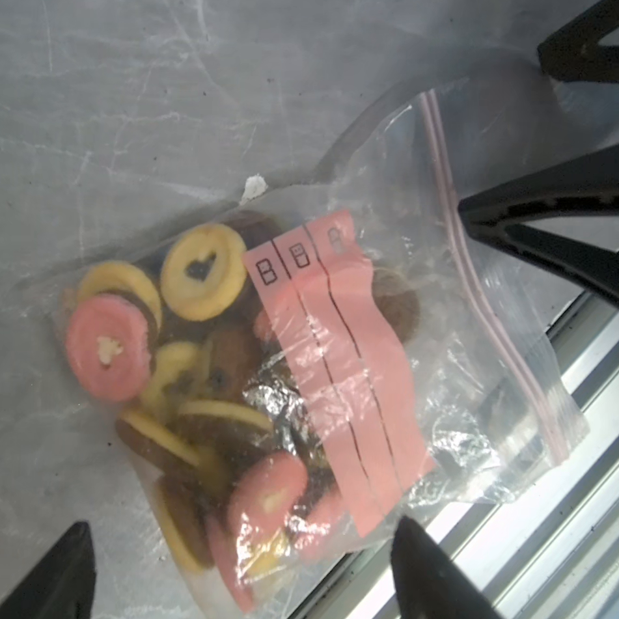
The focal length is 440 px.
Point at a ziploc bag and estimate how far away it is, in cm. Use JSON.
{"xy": [297, 354], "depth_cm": 12.6}
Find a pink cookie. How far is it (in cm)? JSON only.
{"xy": [106, 334], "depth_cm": 13.2}
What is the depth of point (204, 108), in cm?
15.6
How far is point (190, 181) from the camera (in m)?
0.16
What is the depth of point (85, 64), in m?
0.15
